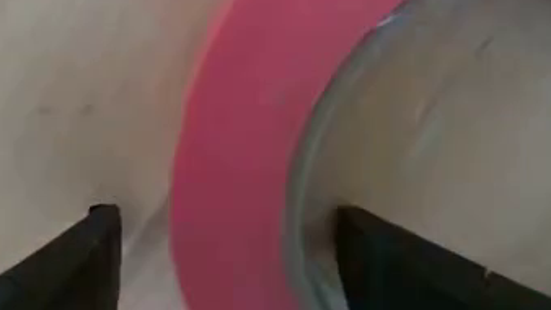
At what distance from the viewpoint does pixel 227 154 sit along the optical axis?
3.44 inches

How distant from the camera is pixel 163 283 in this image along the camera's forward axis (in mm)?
118

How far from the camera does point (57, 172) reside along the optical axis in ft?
0.35

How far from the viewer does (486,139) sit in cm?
11.4

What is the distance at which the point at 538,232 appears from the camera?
122 mm

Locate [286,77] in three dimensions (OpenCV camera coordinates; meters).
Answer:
(0.001, -0.012, 0.085)

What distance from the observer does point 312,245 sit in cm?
11.1

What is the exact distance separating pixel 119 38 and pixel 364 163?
0.06 m

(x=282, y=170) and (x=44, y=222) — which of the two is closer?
(x=282, y=170)

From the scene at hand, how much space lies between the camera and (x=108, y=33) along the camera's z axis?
0.10 metres

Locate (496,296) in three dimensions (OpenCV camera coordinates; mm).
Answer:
(28, 18, 74)

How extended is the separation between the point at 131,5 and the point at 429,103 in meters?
0.06

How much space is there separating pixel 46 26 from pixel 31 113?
0.060 ft

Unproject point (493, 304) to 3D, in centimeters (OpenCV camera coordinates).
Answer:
(2.7, 1.9, 7.2)

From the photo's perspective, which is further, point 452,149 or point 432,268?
point 452,149

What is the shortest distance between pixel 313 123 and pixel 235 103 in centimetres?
1.4

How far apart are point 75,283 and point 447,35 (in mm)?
80

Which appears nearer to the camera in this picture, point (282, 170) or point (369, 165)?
point (282, 170)

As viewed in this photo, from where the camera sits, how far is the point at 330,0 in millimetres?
82

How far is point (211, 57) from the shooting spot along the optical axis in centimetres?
8.2
